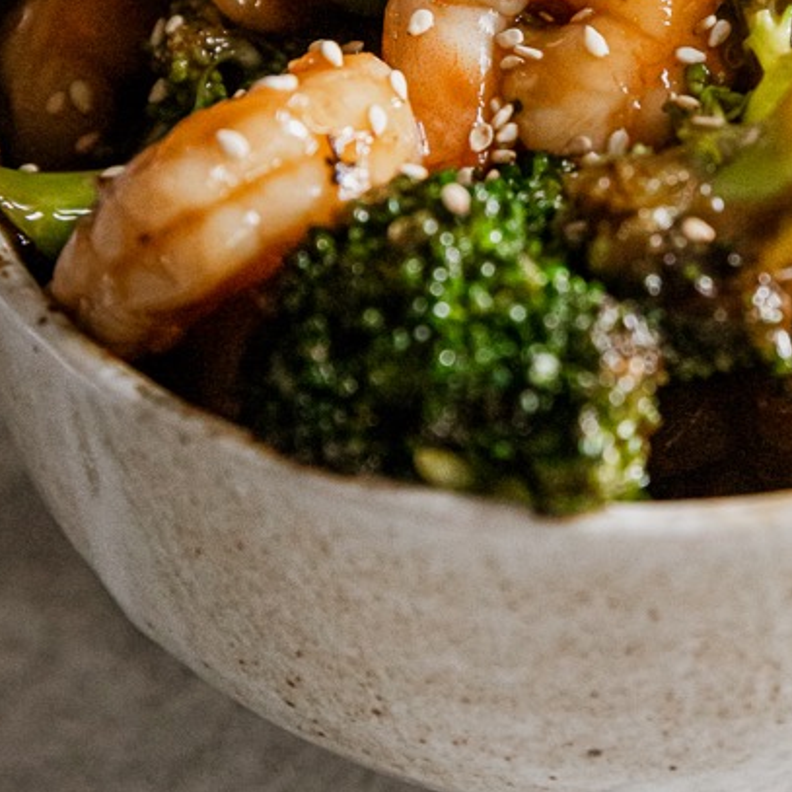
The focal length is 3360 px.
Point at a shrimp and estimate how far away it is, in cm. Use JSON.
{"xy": [234, 197], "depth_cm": 32.5}
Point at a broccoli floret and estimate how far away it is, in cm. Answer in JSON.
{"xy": [458, 351], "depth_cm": 31.3}
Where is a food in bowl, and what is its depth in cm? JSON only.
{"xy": [648, 53], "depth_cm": 34.7}
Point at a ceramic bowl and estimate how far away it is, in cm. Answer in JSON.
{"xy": [662, 586], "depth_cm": 31.4}
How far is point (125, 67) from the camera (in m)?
0.378
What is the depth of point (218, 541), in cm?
33.0
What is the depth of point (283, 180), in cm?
32.7
